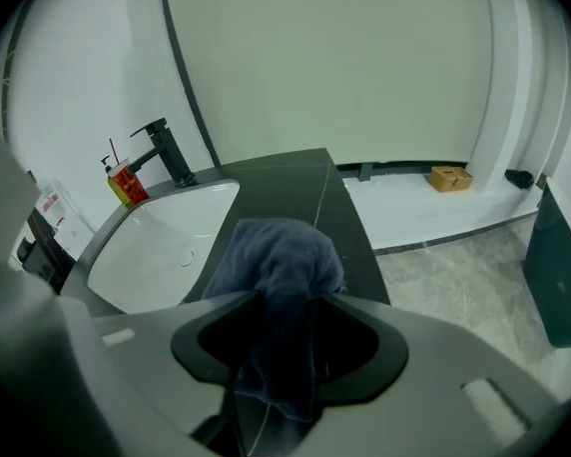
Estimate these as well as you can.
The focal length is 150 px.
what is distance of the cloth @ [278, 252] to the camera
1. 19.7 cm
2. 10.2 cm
2
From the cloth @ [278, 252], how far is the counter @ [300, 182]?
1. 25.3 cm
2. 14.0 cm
2
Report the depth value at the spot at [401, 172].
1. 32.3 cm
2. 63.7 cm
2
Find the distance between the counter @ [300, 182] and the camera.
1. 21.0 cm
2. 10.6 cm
1
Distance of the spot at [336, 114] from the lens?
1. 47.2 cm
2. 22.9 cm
1
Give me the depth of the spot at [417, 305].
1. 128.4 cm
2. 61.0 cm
2
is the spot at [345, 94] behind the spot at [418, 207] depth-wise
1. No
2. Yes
1
